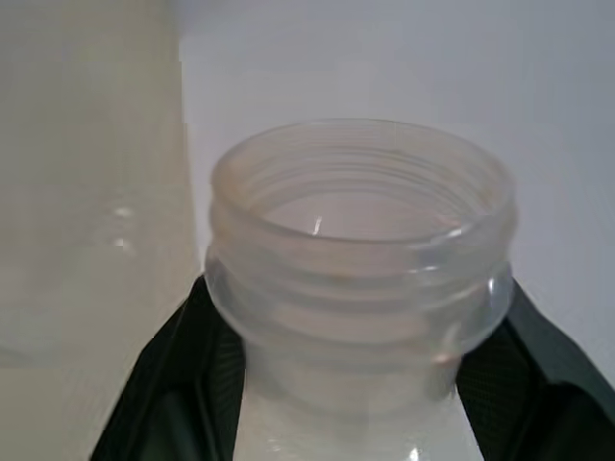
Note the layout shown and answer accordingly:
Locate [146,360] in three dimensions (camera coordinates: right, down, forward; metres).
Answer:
(-0.026, 0.023, 0.064)

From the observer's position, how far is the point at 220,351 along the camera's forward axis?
0.209ft

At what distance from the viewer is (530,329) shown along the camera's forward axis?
6.6 cm

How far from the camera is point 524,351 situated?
6.3 centimetres

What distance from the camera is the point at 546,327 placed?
67 millimetres

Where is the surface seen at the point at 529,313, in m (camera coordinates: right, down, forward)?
(0.042, 0.016, 0.069)

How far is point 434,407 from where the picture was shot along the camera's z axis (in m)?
0.081

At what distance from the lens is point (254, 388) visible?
81mm

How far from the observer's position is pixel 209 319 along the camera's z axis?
0.216 ft

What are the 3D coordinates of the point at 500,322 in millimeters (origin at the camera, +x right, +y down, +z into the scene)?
(36, 17, 67)

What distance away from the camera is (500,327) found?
6.7 cm

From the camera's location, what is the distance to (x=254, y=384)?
0.080m
